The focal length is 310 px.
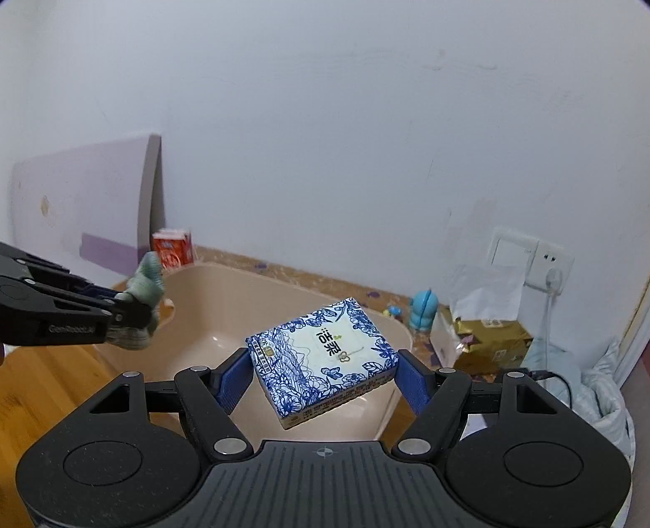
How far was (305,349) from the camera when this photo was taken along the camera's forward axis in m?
0.13

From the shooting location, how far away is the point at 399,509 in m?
0.04

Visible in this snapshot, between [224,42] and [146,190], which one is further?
[146,190]

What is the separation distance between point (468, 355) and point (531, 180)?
0.32 m

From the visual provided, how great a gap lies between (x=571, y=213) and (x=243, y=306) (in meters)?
0.56

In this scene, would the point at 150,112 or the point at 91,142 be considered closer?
the point at 150,112

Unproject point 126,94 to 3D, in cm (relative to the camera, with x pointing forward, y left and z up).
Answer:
(66.7, 56.5, 50.2)

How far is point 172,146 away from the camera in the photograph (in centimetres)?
67.3

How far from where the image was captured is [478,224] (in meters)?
0.50

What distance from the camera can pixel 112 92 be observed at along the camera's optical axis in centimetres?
68.4

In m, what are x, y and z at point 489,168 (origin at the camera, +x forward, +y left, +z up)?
(0.461, -0.279, 0.166)

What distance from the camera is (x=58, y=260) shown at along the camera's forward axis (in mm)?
902

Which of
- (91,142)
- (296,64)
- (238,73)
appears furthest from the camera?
(91,142)

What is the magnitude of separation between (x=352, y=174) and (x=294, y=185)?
0.391ft

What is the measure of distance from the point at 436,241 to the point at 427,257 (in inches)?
1.44

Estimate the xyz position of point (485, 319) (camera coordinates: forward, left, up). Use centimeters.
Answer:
(40.5, -23.3, -7.8)

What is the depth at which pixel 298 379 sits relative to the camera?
11.7 centimetres

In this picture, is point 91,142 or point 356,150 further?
point 91,142

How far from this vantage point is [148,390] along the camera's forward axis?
0.08 meters

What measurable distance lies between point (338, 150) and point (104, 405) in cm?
55.0

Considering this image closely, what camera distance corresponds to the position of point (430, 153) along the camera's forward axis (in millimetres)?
491

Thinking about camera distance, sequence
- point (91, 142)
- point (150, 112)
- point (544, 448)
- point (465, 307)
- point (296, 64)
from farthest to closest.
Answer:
point (91, 142)
point (150, 112)
point (296, 64)
point (465, 307)
point (544, 448)

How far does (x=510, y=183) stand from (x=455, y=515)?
54.6 centimetres
